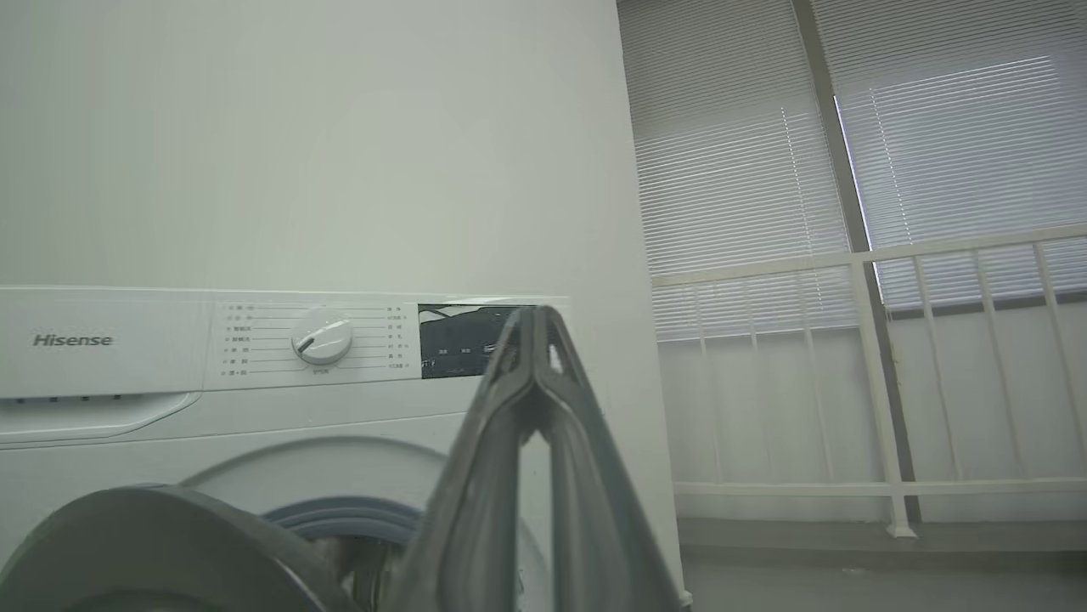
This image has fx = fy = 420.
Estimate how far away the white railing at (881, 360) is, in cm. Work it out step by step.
Real span ≈ 98.5 cm
Edge pixels: (868, 252), (902, 536)
Span in the image = √((902 − 868)² + (536 − 252)²) = 286 px
Distance = focal length × real span / span in the image = 420 × 98.5 / 286 = 144.7 cm
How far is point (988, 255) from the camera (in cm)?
125.9
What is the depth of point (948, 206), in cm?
129.0
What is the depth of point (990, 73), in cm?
123.2
